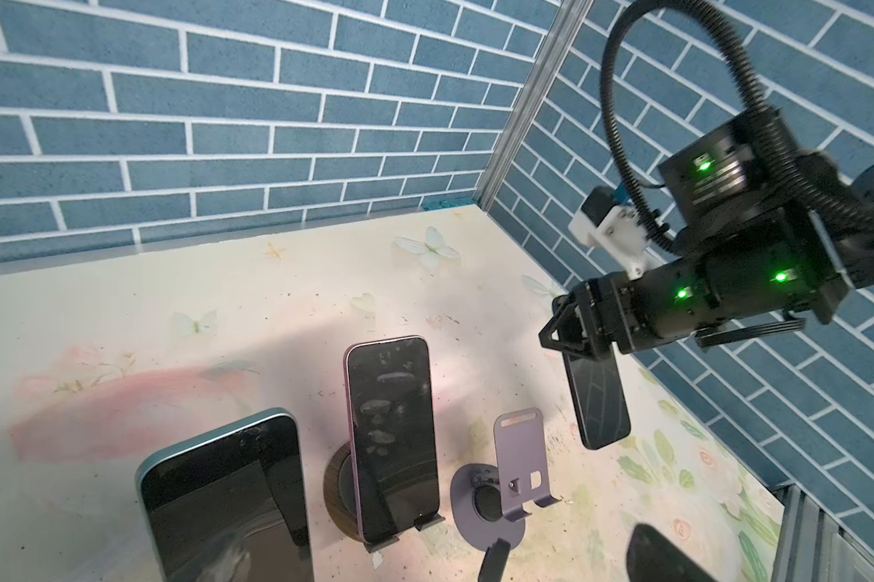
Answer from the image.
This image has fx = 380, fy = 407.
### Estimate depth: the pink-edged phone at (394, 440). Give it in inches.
11.8

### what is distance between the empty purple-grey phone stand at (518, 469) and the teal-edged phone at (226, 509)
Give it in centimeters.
23.6

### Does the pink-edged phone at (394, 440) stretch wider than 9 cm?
no

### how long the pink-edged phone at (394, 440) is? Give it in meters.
0.149

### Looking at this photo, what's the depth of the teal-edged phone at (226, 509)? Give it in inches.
7.5

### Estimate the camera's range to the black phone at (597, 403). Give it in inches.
15.2

